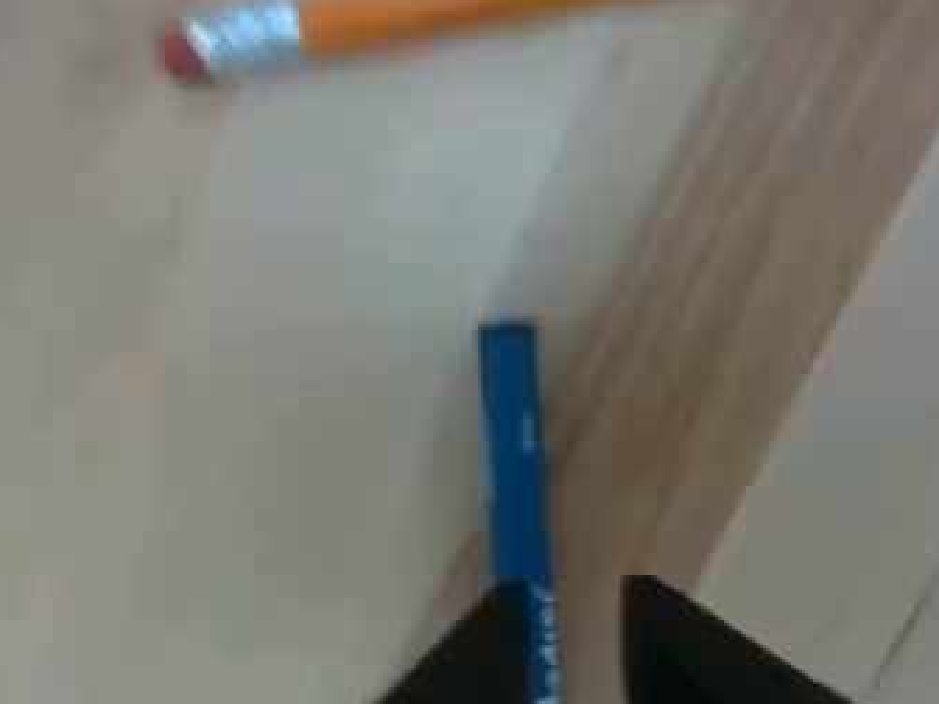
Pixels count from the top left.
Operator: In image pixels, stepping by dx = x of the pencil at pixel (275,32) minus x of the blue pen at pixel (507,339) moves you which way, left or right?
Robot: left
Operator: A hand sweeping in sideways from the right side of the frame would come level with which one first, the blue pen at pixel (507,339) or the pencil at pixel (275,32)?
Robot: the blue pen
